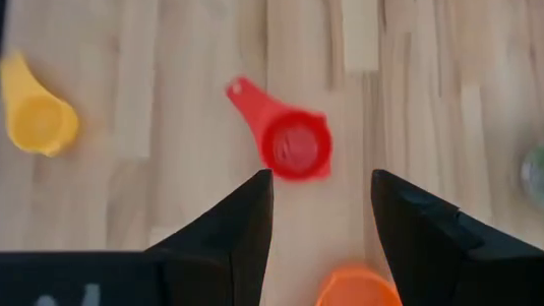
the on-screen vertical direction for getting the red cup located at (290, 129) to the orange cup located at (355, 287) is down
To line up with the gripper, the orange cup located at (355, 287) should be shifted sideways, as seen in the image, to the left.
